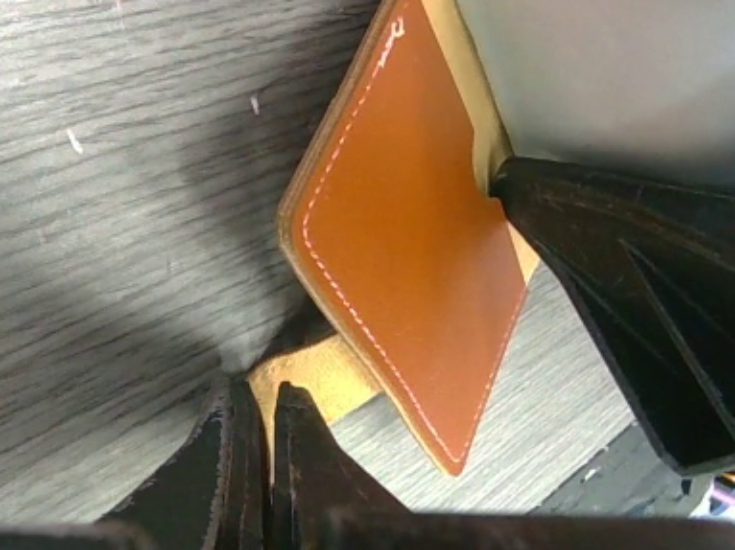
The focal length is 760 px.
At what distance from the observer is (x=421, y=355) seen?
164 mm

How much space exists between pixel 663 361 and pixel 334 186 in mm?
89

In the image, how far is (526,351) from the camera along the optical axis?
0.775 ft

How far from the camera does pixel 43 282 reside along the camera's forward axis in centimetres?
11.3

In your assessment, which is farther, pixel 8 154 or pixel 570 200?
pixel 570 200

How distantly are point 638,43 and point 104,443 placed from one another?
11.9 centimetres

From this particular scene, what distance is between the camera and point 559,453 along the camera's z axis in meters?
0.28

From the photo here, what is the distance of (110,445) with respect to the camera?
0.13 metres

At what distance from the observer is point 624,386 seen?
17.6 cm

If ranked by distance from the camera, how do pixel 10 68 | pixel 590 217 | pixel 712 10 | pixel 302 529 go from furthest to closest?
1. pixel 590 217
2. pixel 712 10
3. pixel 10 68
4. pixel 302 529

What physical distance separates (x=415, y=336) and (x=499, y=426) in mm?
92

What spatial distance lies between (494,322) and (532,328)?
4.6 cm

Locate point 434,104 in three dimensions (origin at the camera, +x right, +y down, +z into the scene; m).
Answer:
(0.013, -0.034, 0.154)

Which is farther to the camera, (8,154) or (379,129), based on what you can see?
(379,129)

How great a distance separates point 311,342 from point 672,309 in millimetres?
73

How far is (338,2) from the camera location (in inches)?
5.50

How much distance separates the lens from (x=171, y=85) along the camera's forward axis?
0.12 meters

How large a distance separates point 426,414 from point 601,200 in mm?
58

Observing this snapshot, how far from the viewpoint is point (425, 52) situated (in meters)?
0.15

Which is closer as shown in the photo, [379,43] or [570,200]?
[379,43]

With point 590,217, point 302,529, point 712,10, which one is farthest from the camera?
point 590,217

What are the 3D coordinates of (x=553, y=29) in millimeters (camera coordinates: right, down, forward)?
(35, -46, 149)

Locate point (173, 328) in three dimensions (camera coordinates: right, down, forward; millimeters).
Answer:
(-35, 10, 134)
